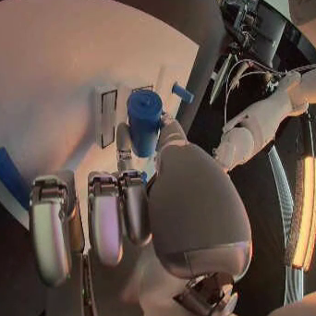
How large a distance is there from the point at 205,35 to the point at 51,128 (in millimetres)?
373

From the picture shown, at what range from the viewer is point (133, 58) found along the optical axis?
0.402 feet

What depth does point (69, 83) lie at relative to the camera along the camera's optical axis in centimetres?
7.7

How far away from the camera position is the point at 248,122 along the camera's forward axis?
32.3 cm

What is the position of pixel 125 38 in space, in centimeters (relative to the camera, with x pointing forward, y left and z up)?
(9.8, 3.1, 9.5)

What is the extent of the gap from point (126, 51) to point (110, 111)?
0.055m

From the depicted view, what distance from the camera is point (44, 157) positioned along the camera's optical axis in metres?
0.083

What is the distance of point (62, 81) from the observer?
71 mm

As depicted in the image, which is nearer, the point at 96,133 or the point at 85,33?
the point at 85,33

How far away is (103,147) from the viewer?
0.138 meters

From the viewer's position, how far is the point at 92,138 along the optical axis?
129mm

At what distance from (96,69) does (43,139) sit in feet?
0.220

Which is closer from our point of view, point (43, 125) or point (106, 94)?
point (43, 125)

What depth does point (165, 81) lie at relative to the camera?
0.679ft

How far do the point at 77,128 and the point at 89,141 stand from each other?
0.022 m

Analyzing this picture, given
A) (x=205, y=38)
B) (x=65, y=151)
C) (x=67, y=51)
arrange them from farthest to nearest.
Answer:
(x=205, y=38), (x=65, y=151), (x=67, y=51)

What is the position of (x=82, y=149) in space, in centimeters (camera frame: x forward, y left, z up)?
(12.2, 8.3, 0.8)

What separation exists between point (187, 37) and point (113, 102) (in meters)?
0.189

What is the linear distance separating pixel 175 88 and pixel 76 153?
195 mm

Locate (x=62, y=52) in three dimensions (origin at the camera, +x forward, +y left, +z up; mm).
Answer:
(60, 67, 61)

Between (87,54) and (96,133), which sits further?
(96,133)

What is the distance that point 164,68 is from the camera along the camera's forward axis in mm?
186

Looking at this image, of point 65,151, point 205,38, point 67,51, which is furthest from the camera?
point 205,38
